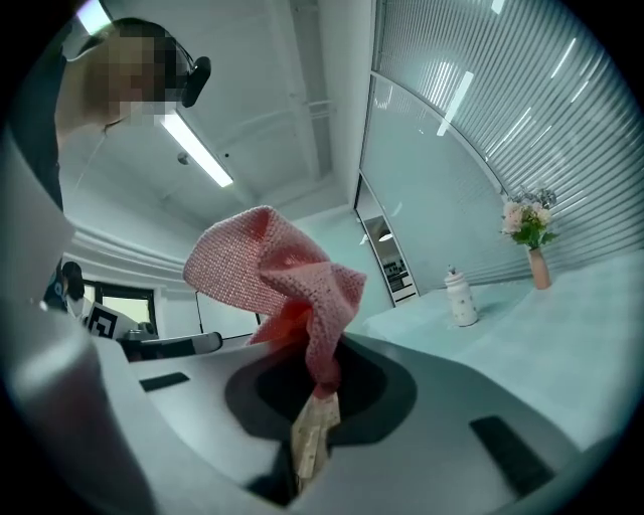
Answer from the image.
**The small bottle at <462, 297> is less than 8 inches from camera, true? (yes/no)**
No.

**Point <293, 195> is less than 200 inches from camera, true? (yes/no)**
Yes.

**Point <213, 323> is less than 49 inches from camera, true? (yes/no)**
No.

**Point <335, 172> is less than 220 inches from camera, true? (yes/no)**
Yes.

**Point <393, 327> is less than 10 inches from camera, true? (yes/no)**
No.

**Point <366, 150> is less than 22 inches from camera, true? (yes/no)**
No.

